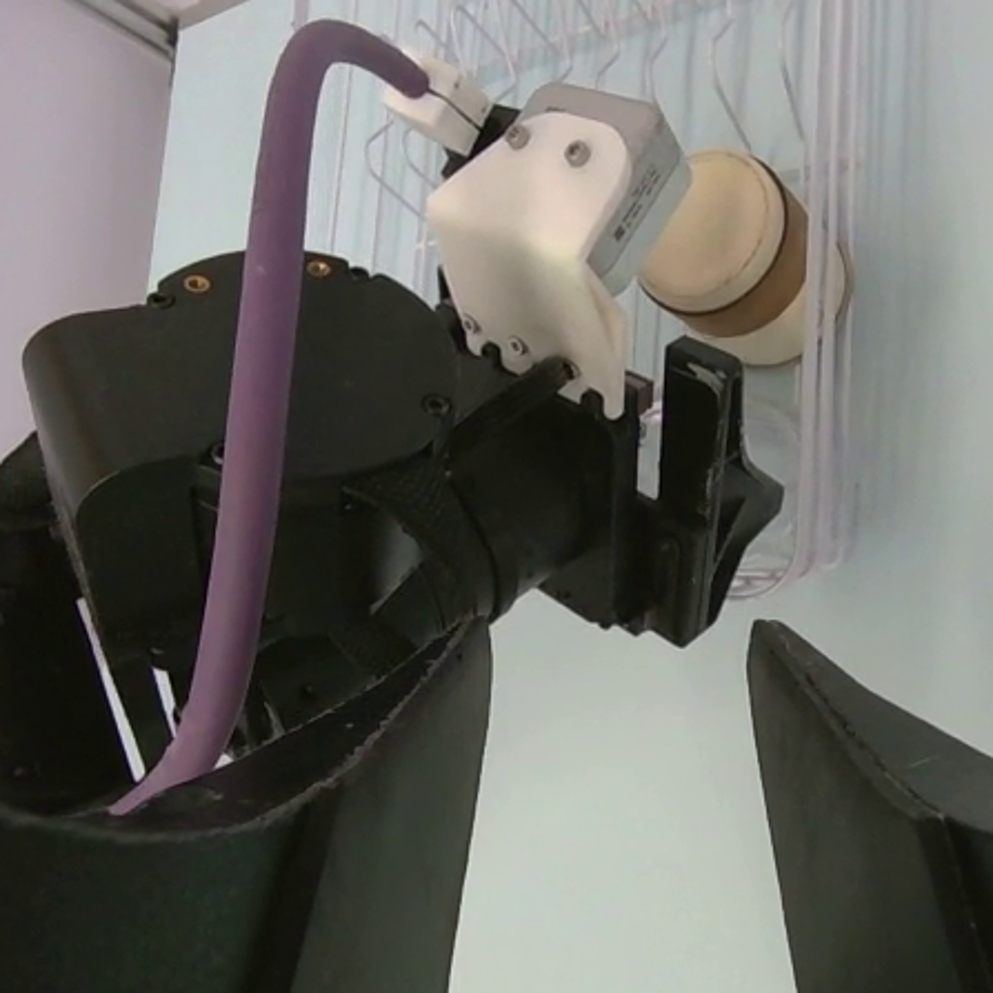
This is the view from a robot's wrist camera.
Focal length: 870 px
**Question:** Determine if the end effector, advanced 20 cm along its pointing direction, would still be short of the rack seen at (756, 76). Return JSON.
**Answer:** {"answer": true}

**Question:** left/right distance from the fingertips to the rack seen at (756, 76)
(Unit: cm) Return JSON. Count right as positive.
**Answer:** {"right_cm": 7.0}

